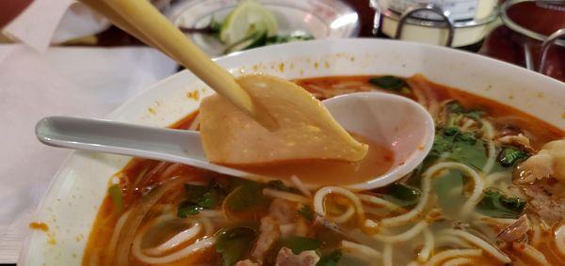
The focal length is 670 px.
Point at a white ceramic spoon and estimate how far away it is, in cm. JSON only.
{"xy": [188, 148], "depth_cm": 22.7}
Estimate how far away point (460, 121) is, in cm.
24.4
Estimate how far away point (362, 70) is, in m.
0.27
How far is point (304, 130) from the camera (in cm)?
21.5
